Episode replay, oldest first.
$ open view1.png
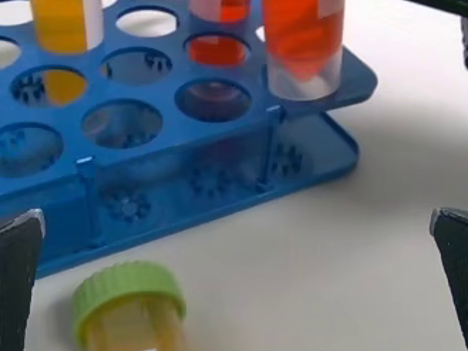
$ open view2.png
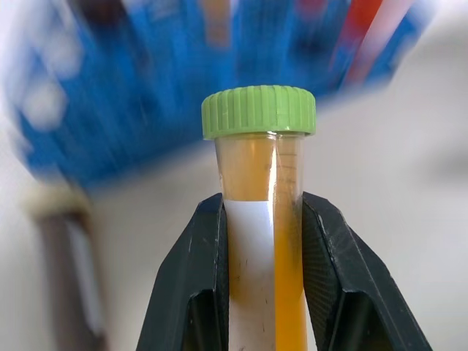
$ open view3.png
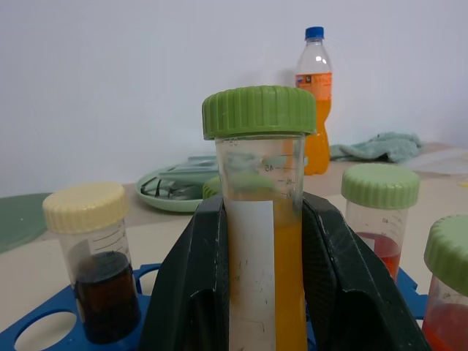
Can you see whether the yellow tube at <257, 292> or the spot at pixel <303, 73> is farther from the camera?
The spot at pixel <303, 73>
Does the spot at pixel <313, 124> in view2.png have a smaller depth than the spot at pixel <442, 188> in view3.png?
Yes
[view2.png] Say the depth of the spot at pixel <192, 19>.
0.173 m
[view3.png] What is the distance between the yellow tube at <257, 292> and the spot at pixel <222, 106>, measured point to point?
0.053 m
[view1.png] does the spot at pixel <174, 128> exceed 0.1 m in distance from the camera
Yes
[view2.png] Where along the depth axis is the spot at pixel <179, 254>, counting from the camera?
0.068 m
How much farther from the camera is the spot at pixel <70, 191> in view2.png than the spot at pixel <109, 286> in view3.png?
0.043 m
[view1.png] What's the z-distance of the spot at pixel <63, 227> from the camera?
0.192 m
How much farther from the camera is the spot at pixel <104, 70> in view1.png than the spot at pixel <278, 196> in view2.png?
0.140 m
